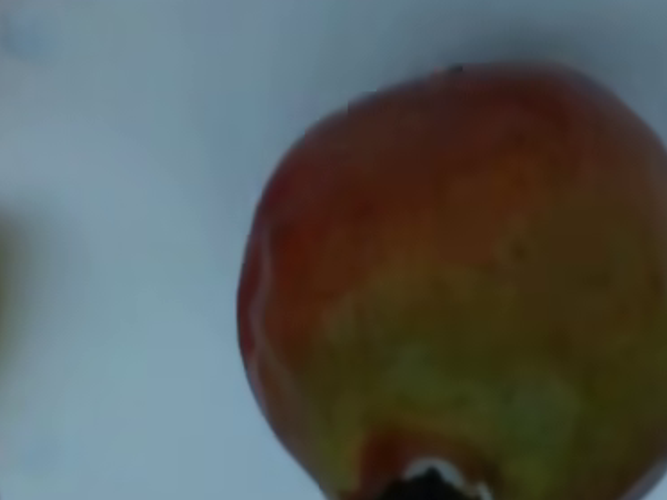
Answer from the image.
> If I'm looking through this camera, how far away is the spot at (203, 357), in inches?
9.6 in.
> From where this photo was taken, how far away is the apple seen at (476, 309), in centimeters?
15.1 cm.
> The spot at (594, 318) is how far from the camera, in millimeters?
Close to 152 mm.
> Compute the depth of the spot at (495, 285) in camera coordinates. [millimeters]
Looks like 151 mm.
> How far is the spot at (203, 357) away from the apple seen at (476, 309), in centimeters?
Just about 10.5 cm.
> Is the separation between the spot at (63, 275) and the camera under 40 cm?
yes
